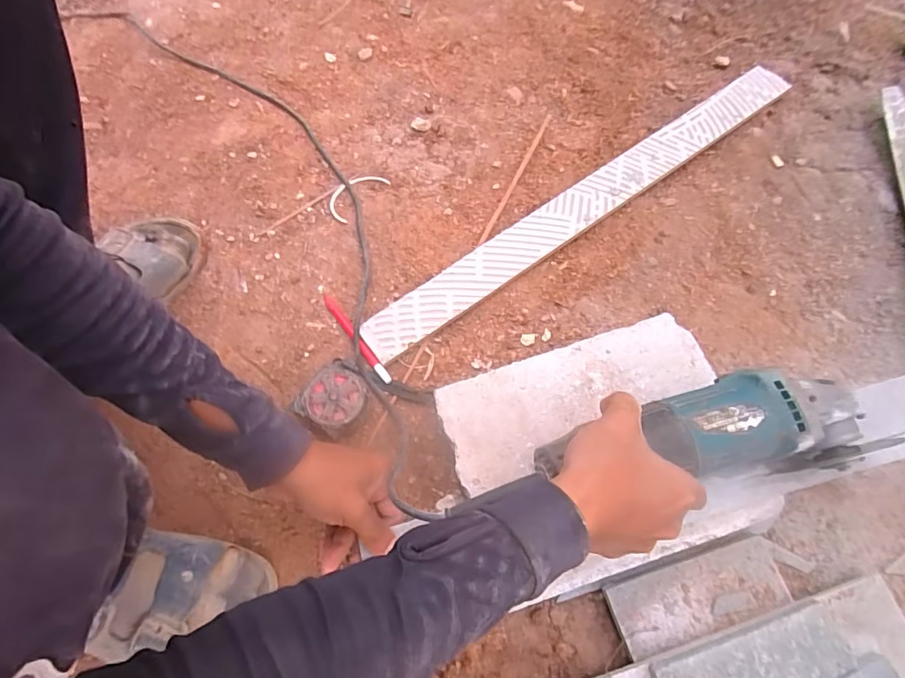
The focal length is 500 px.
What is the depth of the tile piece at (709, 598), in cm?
43.2
